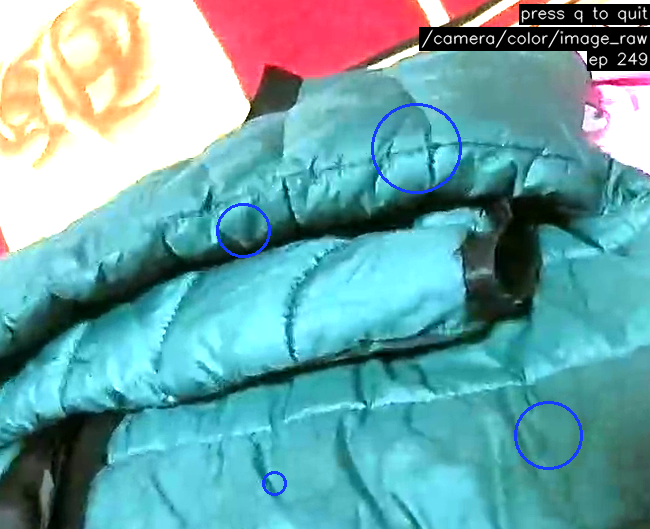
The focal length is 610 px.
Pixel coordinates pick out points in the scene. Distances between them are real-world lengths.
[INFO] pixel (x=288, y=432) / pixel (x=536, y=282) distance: 3 in
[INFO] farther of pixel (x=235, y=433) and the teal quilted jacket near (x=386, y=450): Pixel (x=235, y=433)
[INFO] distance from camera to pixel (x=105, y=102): 18 in
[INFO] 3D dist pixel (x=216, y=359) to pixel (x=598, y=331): 4 in
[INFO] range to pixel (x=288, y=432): 6 in
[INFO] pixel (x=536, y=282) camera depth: 7 in
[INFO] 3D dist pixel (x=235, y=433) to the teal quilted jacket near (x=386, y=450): 2 in
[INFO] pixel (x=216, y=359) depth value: 7 in
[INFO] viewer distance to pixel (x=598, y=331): 6 in
